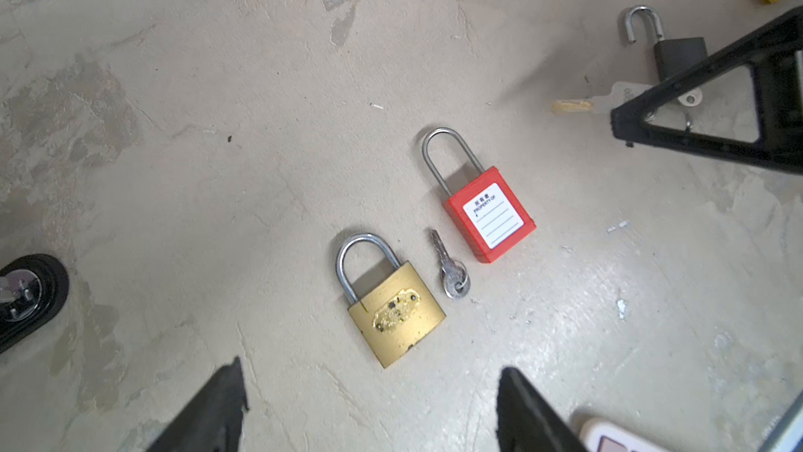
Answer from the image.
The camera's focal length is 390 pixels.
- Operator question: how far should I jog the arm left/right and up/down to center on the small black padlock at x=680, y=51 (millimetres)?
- Go 229 mm to the right and 32 mm up.
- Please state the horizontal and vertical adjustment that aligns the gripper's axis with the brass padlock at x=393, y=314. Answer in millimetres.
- To center the brass padlock at x=393, y=314 on the tool axis, the gripper moves 16 mm to the right and 91 mm down.
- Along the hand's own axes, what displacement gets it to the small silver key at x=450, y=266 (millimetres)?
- The fingertips will meet the small silver key at x=450, y=266 after a gripper-frame move of 55 mm to the right, 80 mm down and 139 mm forward.
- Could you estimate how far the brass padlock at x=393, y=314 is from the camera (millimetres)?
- It's roughly 235 mm from the lens.
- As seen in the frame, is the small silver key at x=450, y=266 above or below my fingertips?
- The small silver key at x=450, y=266 appears above the fingertips in the frame.
